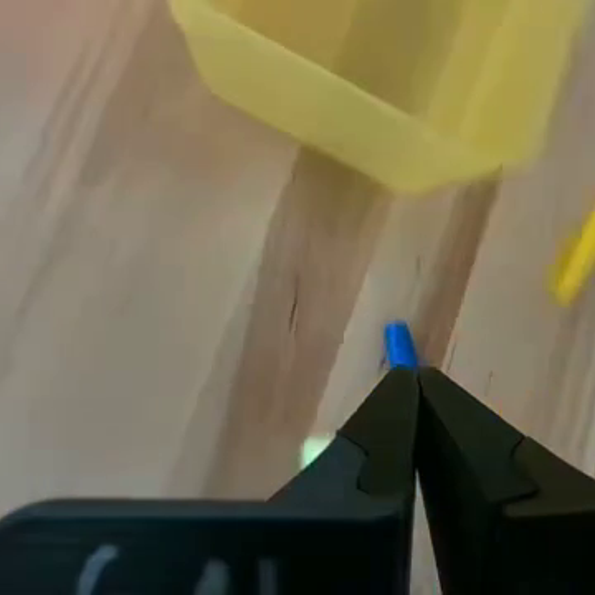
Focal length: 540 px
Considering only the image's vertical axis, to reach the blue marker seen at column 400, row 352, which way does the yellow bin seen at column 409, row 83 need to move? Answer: down
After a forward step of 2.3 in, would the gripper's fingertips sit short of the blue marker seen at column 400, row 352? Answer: yes
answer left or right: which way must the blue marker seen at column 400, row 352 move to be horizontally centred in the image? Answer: left
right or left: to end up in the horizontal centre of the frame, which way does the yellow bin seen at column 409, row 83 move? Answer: left
